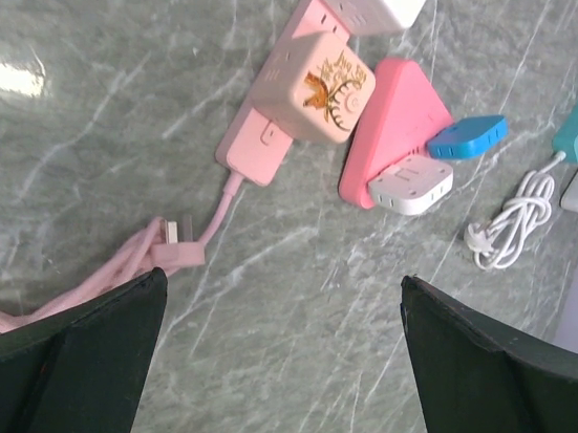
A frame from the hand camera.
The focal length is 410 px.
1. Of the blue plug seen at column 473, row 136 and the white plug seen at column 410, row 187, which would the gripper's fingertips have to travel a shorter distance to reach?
white plug
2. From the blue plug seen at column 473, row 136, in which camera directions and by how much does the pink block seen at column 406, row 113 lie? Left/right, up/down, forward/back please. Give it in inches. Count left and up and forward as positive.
2.3, 0.9, 0.2
